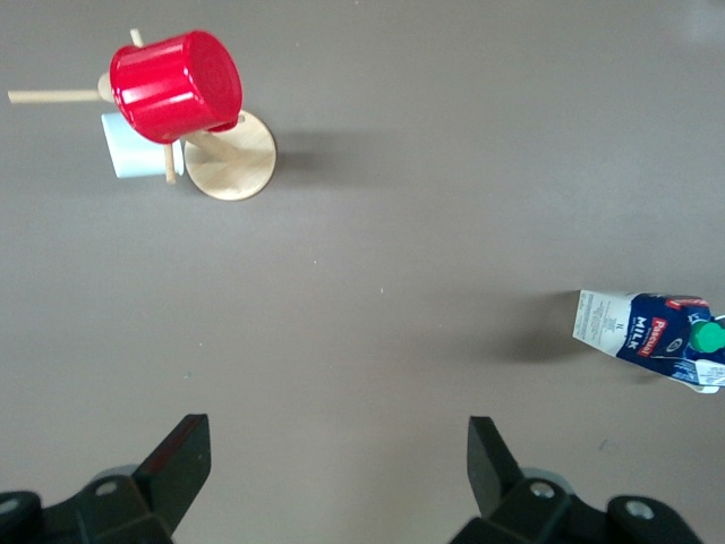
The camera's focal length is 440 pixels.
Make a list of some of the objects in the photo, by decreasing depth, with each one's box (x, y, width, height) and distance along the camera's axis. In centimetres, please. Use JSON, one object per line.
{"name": "blue milk carton", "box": [573, 290, 152, 103], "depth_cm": 44.8}
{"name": "light blue cup", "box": [101, 112, 84, 66], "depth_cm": 44.5}
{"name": "red mug", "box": [109, 29, 133, 115], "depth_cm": 30.9}

